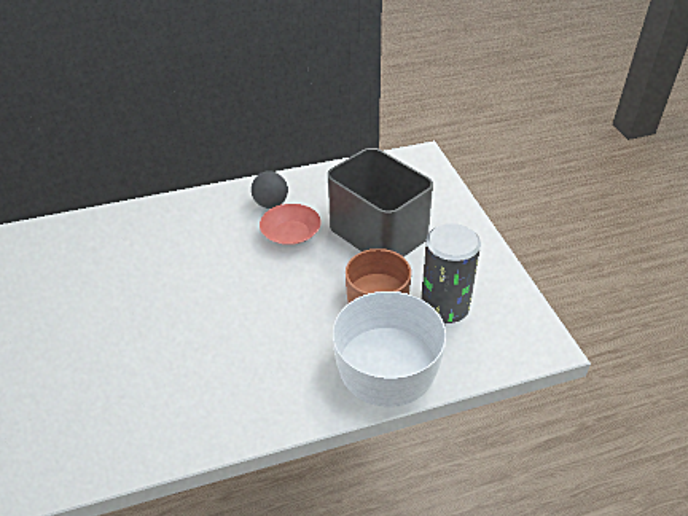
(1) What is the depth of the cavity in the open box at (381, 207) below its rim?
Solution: 93 mm
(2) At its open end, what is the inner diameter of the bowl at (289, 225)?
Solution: 88 mm
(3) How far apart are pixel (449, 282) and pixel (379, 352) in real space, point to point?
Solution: 124 mm
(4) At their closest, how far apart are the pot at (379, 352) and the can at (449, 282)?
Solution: 29 mm
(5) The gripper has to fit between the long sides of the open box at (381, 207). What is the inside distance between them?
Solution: 95 mm
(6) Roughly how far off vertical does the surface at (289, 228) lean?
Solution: 88 deg
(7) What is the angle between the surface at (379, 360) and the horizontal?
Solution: 0 deg
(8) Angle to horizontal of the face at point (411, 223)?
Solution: 90 deg
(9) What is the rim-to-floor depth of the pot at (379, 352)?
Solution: 61 mm
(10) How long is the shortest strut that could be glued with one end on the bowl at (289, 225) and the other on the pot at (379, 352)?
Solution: 173 mm
